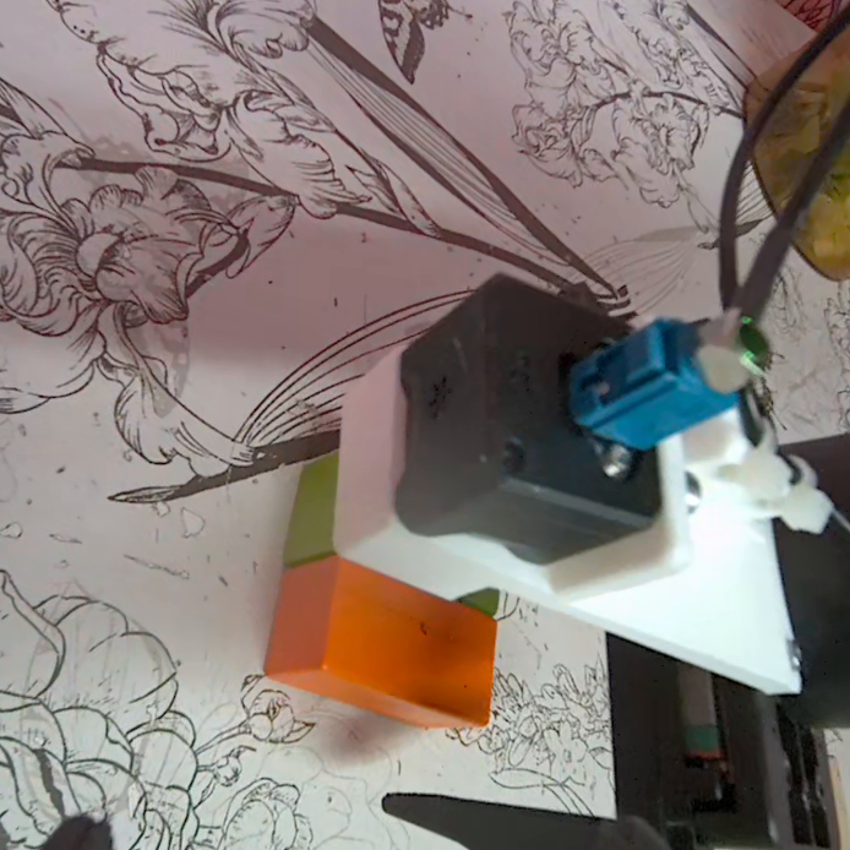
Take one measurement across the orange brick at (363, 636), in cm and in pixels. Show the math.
Real size ≈ 6.5 cm
Edge pixels: (277, 609), (492, 677)
Apparent size = √((492 − 277)² + (677 − 609)²) = 225 px
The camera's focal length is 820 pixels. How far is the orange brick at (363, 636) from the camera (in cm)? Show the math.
Depth = focal length × real size ÷ apparent size = 820 × 6.5 ÷ 225 = 23.7 cm
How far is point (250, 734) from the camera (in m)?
0.23
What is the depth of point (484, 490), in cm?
10.9
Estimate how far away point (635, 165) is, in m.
0.44
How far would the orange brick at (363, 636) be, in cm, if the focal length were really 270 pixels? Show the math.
Depth = focal length × real size ÷ apparent size = 270 × 6.5 ÷ 225 = 7.8 cm
